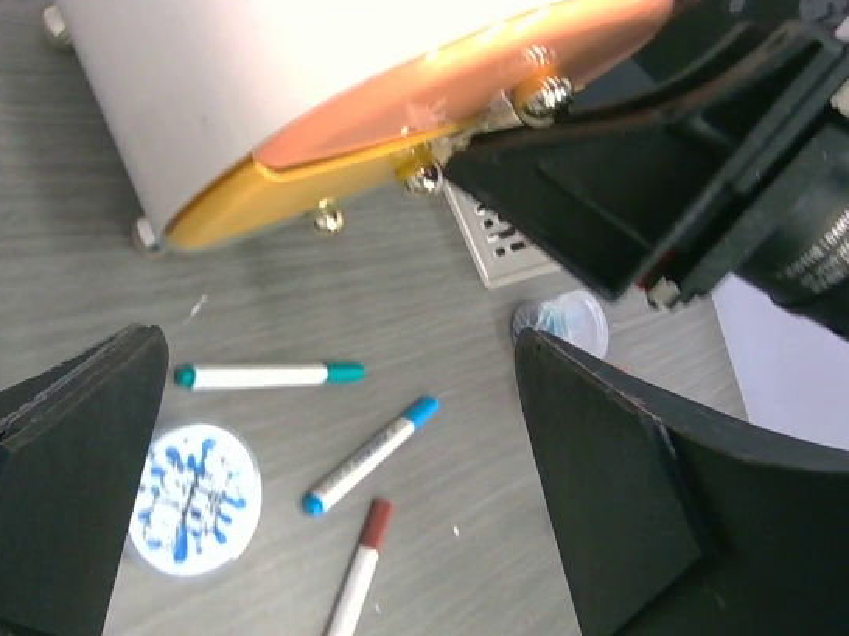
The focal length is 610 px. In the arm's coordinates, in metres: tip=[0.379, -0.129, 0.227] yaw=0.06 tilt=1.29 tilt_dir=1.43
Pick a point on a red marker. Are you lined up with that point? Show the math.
Red marker: pixel (349, 604)
Spot straight below the gripper: (108, 416)
Error right in the image ~ 0.147 m
Error up in the image ~ -0.100 m
Image right, in the arm's axes = (cos(yaw), sin(yaw)) = (cos(0.06), sin(0.06)) = (0.998, 0.060)
Image up, in the arm's axes = (-sin(yaw), cos(yaw)) = (-0.060, 0.998)
Move = error right * image right + error up * image up = 0.147 * (0.998, 0.060) + (-0.100) * (-0.060, 0.998) = (0.153, -0.091) m
New position = tip + move = (0.379, -0.129) + (0.153, -0.091) = (0.532, -0.220) m
Length of the move = sqrt(0.153**2 + (-0.091)**2) = 0.178 m
Lined up (within 0.02 m)? 0.178 >= 0.02, so no
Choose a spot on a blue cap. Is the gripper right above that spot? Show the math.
Blue cap: pixel (425, 406)
Spot straight below the gripper: (108, 416)
Error right in the image ~ 0.208 m
Error up in the image ~ 0.018 m
Image right, in the arm's axes = (cos(yaw), sin(yaw)) = (cos(0.06), sin(0.06)) = (0.998, 0.060)
Image up, in the arm's axes = (-sin(yaw), cos(yaw)) = (-0.060, 0.998)
Move = error right * image right + error up * image up = 0.208 * (0.998, 0.060) + 0.018 * (-0.060, 0.998) = (0.207, 0.030) m
New position = tip + move = (0.379, -0.129) + (0.207, 0.030) = (0.586, -0.099) m
Length of the move = sqrt(0.207**2 + 0.030**2) = 0.209 m
Lined up (within 0.02 m)? 0.209 >= 0.02, so no
